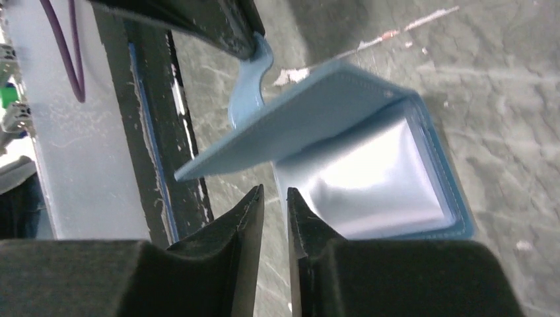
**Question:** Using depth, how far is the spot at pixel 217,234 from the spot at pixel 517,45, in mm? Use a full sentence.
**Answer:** The spot at pixel 217,234 and the spot at pixel 517,45 sit about 145 mm from each other.

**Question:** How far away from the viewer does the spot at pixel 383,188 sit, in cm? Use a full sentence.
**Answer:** The camera is separated from the spot at pixel 383,188 by 16.3 cm.

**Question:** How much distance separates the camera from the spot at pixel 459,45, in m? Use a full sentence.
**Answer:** The camera sees the spot at pixel 459,45 at a depth of 0.135 m.

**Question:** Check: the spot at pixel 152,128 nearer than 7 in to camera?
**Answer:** No.

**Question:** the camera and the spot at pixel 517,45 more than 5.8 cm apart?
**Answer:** Yes.

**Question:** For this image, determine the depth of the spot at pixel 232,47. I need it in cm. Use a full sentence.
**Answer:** The camera is separated from the spot at pixel 232,47 by 14.4 cm.

